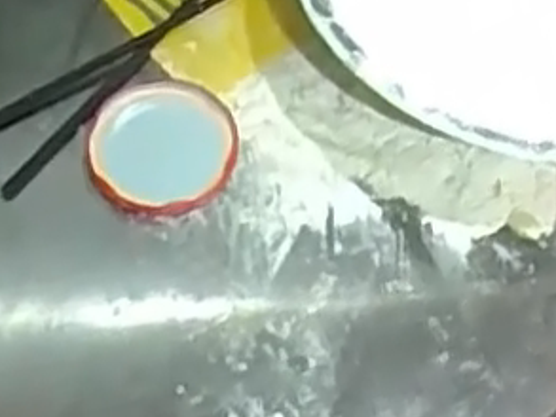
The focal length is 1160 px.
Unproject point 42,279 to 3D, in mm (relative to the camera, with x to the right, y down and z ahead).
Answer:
(-126, 38, 637)

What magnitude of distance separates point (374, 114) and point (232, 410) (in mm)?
198

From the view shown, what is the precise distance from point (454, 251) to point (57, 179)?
227 mm

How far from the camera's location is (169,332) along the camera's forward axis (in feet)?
2.04

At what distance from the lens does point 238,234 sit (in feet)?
2.12

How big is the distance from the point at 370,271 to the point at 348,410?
0.265 ft

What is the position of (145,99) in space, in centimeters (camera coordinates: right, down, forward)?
(-7.8, -6.4, 68.4)

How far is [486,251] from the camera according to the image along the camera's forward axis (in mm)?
653

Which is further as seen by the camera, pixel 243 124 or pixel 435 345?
pixel 243 124

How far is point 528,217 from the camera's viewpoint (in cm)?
66.2

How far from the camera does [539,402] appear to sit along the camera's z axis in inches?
23.85

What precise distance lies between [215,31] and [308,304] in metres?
0.19

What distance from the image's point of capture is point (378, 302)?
636 millimetres

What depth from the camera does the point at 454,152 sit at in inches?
26.47

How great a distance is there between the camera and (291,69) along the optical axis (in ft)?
2.29

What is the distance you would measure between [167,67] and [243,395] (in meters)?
0.21

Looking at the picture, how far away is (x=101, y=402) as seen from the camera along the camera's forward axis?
1.987 feet

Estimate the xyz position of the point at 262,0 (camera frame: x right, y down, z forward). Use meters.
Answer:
(-0.010, -0.131, 0.731)

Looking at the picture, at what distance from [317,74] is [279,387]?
195 millimetres
